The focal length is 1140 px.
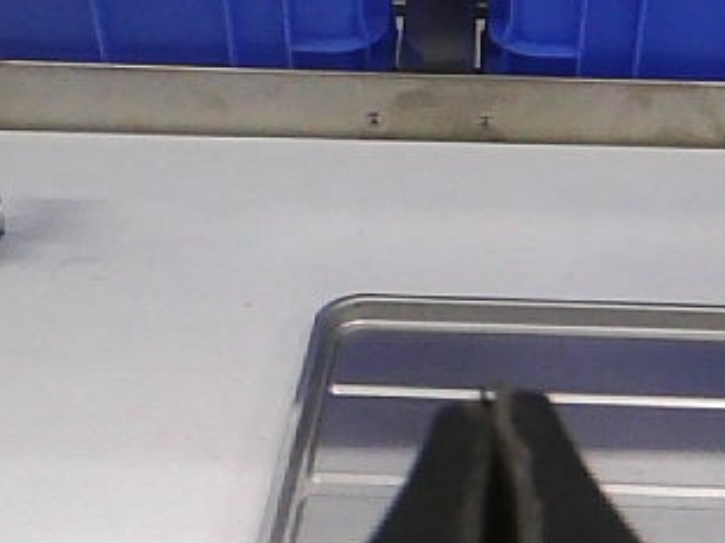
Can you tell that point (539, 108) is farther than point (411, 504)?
Yes

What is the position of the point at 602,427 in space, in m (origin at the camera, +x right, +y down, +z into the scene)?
(0.082, 0.053, 0.393)

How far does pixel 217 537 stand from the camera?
36.4 centimetres

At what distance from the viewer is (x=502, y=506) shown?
0.093 meters

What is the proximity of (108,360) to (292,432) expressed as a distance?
0.086 meters

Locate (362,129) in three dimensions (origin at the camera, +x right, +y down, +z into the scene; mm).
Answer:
(0, -73, 592)

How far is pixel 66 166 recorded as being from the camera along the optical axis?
1.869 feet

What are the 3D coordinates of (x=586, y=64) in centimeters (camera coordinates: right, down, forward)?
(11.3, -10.5, 56.9)

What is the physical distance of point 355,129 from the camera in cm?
59.2

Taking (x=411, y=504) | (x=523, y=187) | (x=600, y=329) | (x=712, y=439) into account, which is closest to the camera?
(x=411, y=504)

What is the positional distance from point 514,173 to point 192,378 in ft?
0.669

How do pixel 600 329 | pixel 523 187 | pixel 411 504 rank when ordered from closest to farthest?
pixel 411 504 → pixel 600 329 → pixel 523 187

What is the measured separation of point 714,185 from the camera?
0.540 m

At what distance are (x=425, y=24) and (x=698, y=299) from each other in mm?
234

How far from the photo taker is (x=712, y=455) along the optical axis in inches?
14.98

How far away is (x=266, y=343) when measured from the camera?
44.6 centimetres

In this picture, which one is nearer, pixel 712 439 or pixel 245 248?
pixel 712 439

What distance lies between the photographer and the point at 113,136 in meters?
0.598

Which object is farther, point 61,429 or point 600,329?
point 600,329

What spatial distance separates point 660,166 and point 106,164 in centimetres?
27.2

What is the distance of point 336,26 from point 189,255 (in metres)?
0.146

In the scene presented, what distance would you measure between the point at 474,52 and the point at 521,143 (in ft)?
0.177

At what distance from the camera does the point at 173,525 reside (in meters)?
0.368
